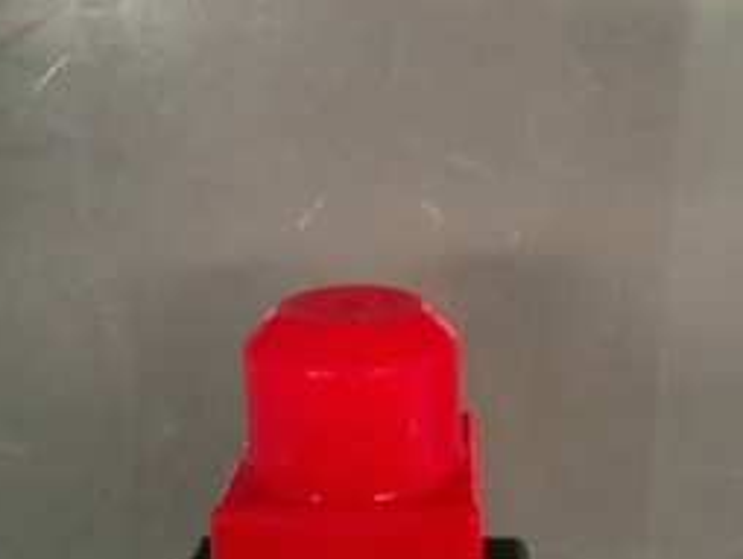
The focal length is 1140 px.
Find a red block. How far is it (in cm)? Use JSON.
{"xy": [340, 528], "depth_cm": 12.9}
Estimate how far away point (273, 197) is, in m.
0.165
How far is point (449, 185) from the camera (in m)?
0.164
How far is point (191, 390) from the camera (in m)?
0.171
